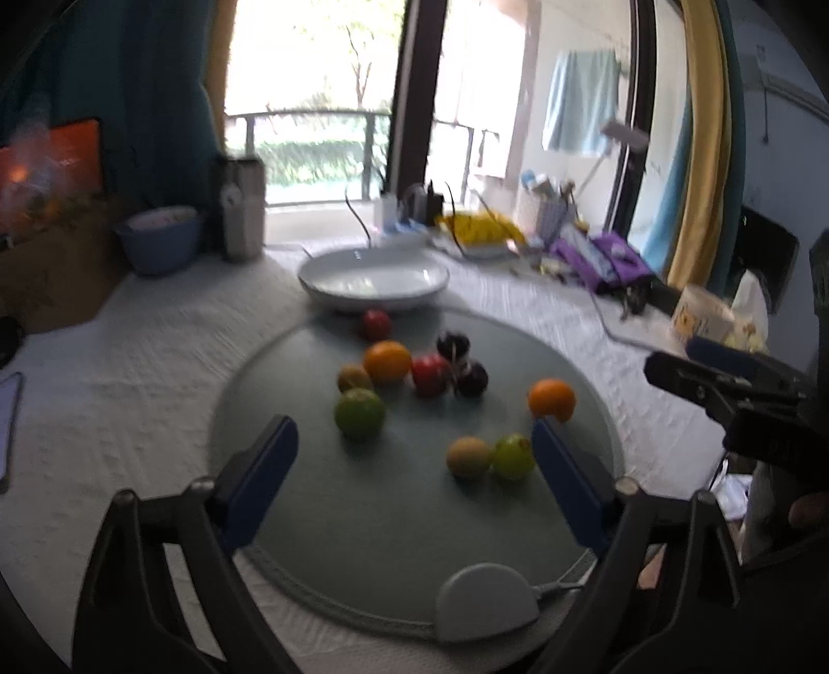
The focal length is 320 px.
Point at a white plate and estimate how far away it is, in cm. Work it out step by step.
Pixel: (352, 279)
Opposite edges: (300, 280), (448, 278)
Apparent span = √((448 - 300)² + (280 - 278)²) = 148 px
Real span ≈ 17.1 cm
Distance from the camera = focal length · real span / apparent span = 320 · 17.1 / 148 = 37.0 cm
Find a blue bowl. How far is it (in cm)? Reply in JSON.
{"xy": [159, 239], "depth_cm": 31.6}
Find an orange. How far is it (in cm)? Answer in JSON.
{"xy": [551, 396], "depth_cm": 20.7}
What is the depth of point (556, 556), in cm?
13.2
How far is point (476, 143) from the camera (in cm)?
201.8
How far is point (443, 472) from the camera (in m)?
0.181
